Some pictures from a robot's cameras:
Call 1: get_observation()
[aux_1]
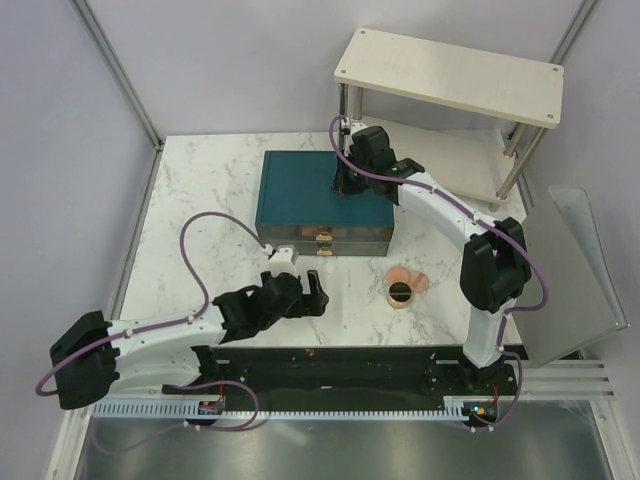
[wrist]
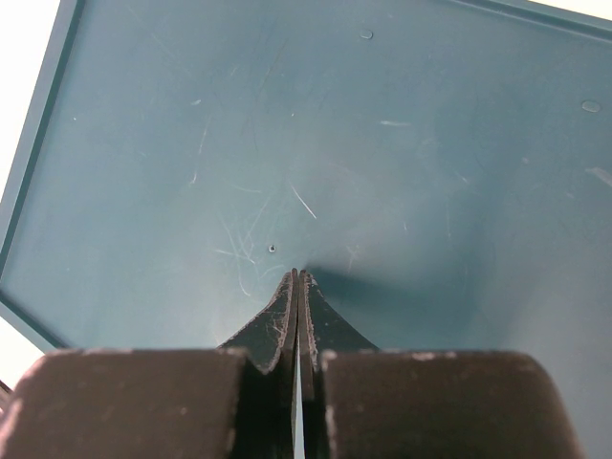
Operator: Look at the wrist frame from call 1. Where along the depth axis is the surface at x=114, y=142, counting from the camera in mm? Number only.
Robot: 185
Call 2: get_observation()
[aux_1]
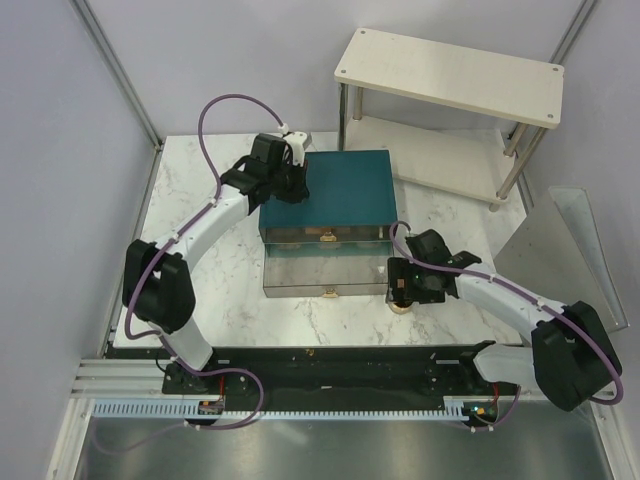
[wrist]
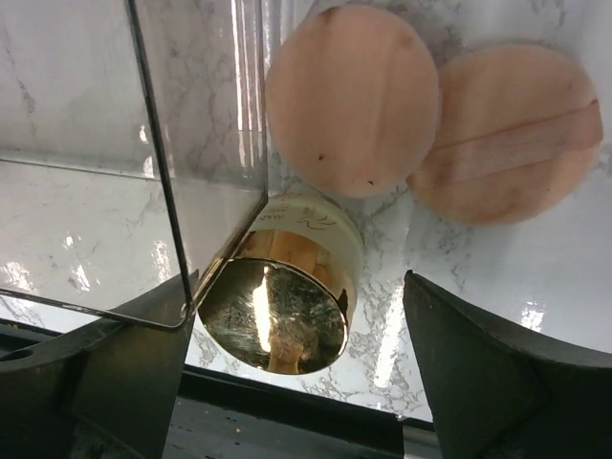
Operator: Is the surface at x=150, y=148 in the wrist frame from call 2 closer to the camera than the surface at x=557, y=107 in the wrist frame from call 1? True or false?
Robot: False
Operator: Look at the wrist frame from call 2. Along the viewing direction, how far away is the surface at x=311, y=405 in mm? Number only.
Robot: 230
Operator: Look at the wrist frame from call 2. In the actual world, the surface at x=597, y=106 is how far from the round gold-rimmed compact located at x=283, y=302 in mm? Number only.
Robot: 109
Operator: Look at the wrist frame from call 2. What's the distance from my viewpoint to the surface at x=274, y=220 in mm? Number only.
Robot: 132
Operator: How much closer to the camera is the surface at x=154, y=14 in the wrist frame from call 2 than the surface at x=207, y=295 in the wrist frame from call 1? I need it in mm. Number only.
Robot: 39
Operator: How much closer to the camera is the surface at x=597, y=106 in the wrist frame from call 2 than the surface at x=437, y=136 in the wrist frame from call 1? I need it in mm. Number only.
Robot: 30
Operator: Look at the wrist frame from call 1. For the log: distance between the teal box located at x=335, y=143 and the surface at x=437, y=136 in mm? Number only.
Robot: 38
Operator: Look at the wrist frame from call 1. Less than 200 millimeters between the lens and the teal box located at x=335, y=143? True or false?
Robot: True
